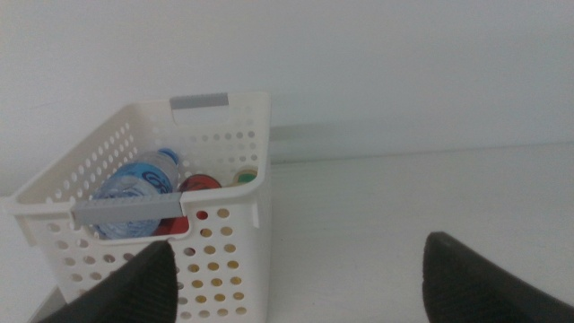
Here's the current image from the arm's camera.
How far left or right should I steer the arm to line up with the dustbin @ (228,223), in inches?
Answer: 1.7 to the left
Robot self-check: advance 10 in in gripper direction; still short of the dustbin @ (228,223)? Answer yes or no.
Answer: No.
